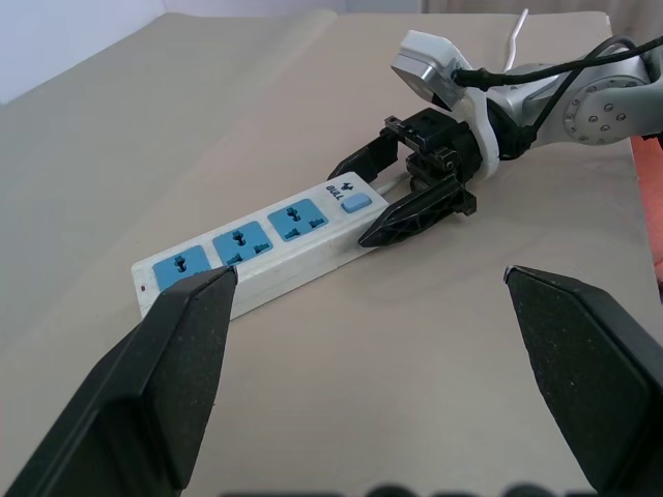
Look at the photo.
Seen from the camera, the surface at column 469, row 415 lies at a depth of 22.2 cm.
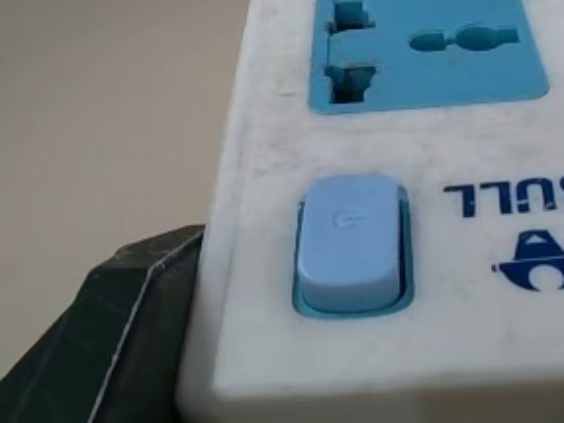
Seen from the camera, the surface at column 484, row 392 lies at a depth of 6.8 cm.
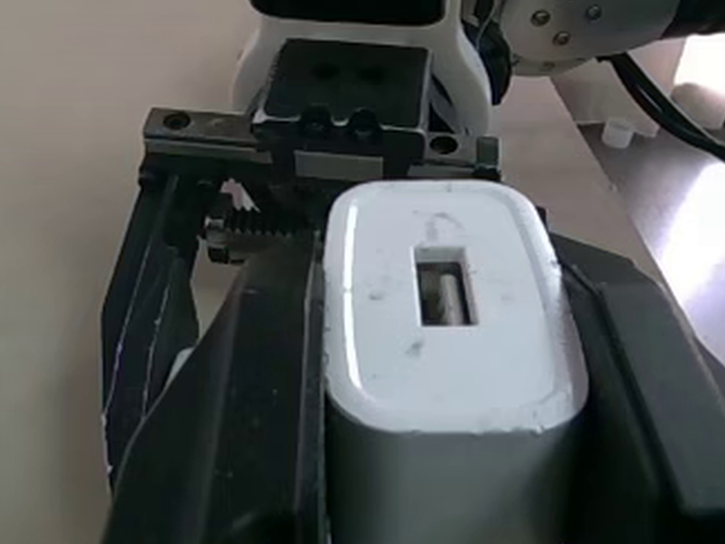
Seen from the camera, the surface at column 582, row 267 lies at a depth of 8.7 cm.
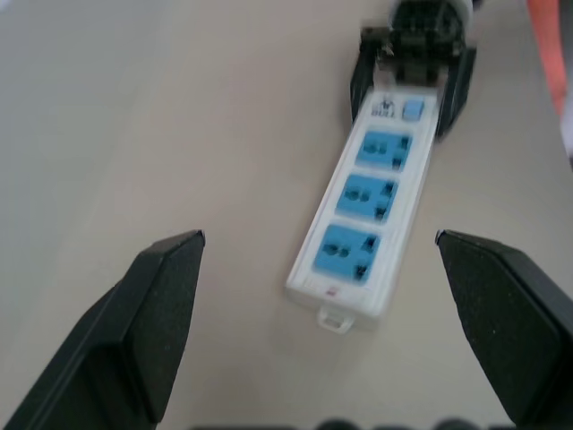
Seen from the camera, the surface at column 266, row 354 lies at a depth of 22.4 cm.
